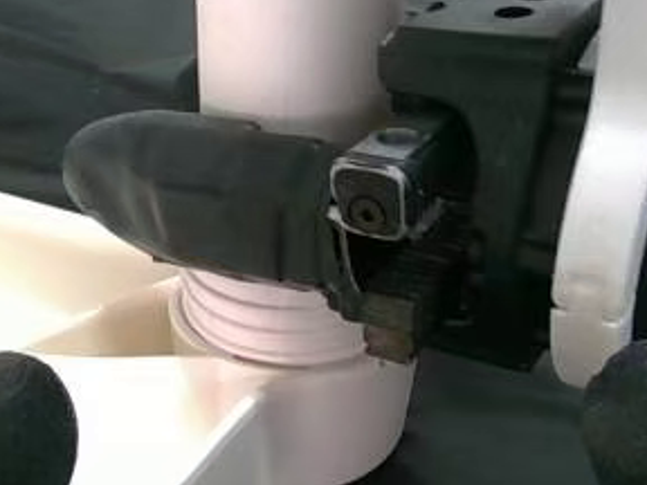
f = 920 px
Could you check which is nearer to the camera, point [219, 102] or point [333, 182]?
Point [333, 182]

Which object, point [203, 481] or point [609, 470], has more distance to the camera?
Point [203, 481]

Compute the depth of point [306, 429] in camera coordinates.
7.4 inches

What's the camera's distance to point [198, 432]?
6.9 inches

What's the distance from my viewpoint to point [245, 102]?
6.3 inches

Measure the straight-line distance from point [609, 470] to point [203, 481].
3.4 inches

